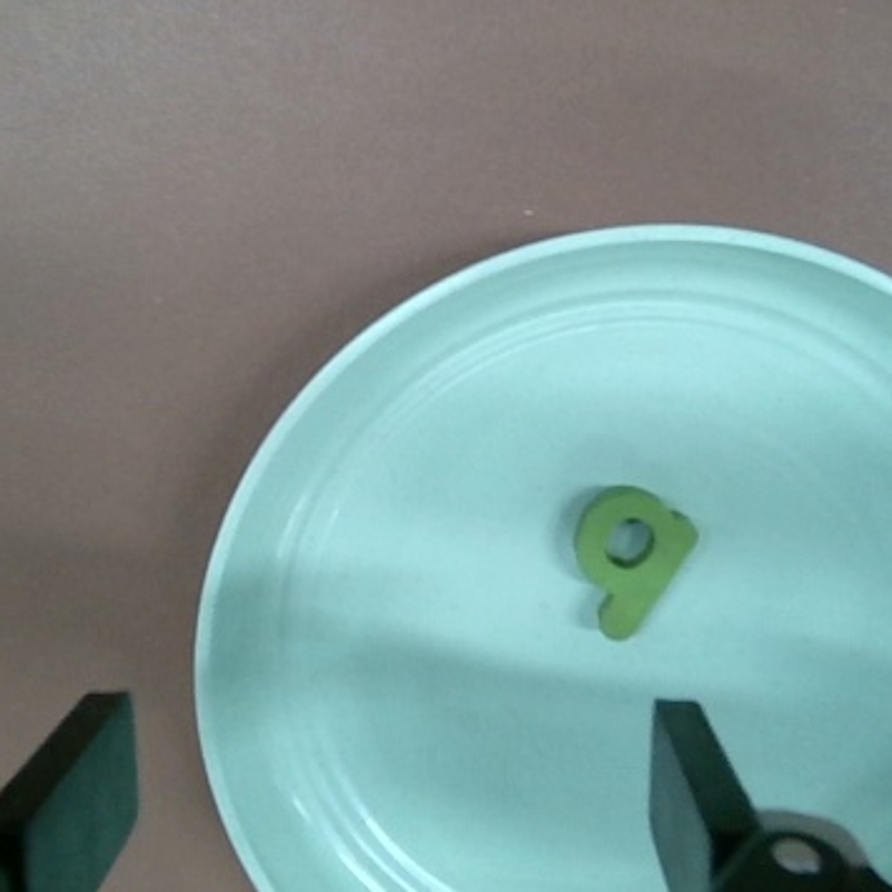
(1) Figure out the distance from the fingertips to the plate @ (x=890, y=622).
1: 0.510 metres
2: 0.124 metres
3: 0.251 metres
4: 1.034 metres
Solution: 2: 0.124 metres
